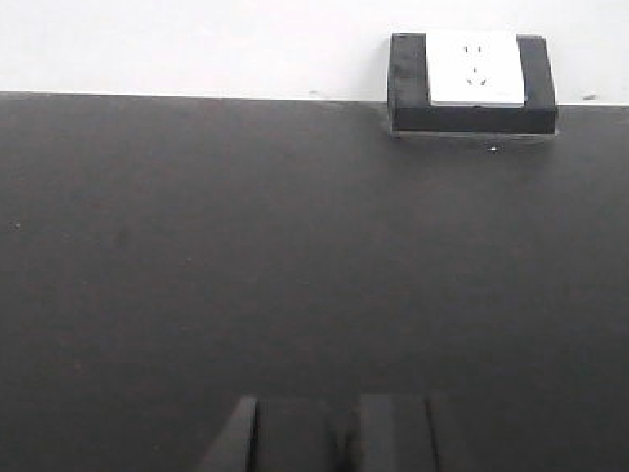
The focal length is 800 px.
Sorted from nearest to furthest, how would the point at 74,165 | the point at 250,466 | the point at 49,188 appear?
the point at 250,466
the point at 49,188
the point at 74,165

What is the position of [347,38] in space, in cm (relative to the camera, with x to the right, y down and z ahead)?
(3.1, -18.8, 77.2)

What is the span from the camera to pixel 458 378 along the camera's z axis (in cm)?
40.2

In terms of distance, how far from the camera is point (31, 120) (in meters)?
0.73

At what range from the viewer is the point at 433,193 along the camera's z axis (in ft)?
1.99

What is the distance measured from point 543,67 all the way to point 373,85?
16.2 centimetres

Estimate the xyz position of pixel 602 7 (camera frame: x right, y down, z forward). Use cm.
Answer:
(26.9, -21.4, 75.6)

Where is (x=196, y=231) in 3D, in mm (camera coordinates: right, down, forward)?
(-79, -3, 543)

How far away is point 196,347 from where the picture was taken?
42.3 centimetres

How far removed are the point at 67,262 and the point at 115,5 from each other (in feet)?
1.13

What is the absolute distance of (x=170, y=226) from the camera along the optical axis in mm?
550

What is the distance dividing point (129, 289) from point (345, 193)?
194 mm

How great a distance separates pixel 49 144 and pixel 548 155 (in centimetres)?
41.4

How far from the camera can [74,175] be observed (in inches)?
24.53

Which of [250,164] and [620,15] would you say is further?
[620,15]

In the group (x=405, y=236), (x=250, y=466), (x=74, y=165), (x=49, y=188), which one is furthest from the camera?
(x=74, y=165)

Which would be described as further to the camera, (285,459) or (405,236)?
(405,236)

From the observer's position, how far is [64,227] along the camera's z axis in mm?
545

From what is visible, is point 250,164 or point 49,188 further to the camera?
point 250,164

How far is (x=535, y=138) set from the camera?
715 mm

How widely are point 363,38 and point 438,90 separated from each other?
0.10 m

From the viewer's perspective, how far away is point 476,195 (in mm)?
604

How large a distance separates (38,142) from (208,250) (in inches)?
9.63
